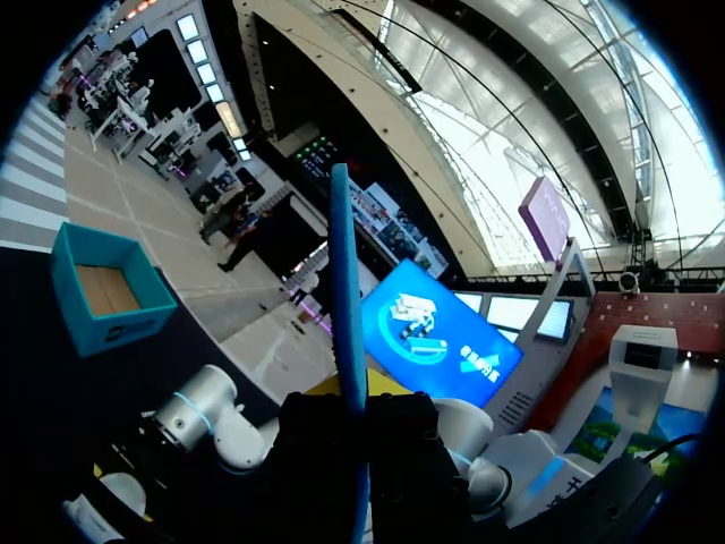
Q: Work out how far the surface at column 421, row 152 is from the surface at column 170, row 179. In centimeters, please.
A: Looks like 731 centimeters.
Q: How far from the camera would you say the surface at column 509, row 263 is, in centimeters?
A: 504 centimeters.
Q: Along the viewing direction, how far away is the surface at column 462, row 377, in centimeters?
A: About 125 centimeters.
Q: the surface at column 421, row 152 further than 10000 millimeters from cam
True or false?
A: False
